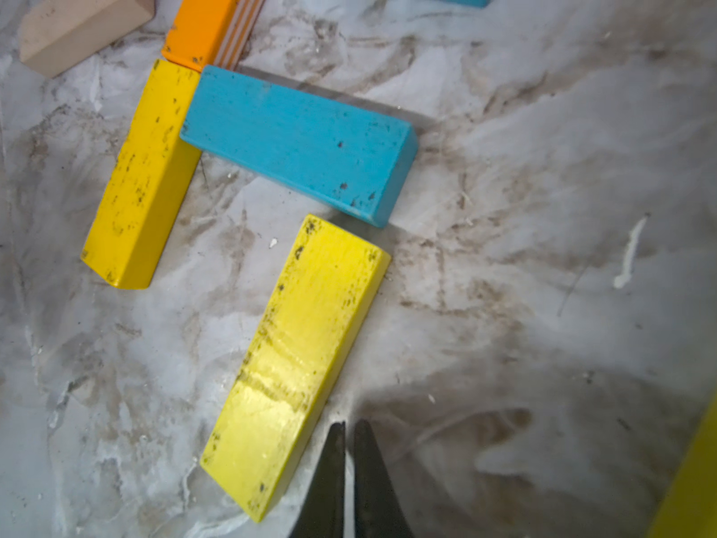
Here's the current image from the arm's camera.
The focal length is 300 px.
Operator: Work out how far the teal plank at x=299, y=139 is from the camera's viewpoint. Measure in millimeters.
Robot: ~100mm.
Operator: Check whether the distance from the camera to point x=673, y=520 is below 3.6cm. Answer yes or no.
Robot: No.
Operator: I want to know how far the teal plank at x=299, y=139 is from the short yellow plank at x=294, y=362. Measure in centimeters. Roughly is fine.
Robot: ~7cm.
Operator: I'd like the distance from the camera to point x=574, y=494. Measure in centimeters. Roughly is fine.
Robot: ~8cm.
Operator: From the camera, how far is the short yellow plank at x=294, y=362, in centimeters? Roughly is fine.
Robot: ~9cm.
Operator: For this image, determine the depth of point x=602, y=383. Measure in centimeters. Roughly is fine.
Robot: ~8cm.
